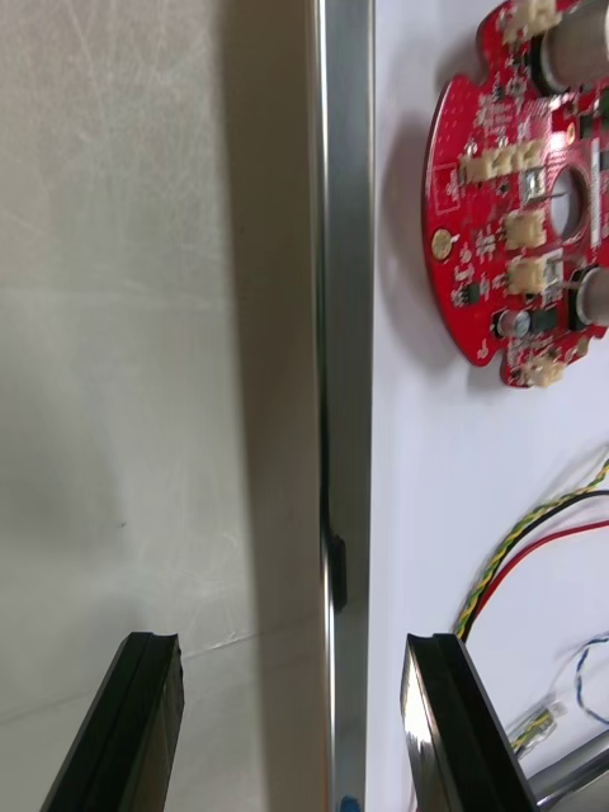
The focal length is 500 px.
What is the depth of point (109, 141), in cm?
9.4
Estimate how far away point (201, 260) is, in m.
0.11
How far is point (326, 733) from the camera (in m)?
0.16
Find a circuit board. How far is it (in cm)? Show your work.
Pixel: (495, 260)
Edges: (515, 38), (515, 386)
Apparent span = 386 - 38 = 348 px
True span ≈ 8.1 cm
Depth = focal length × true span / apparent span = 500 × 8.1 / 348 = 11.6 cm
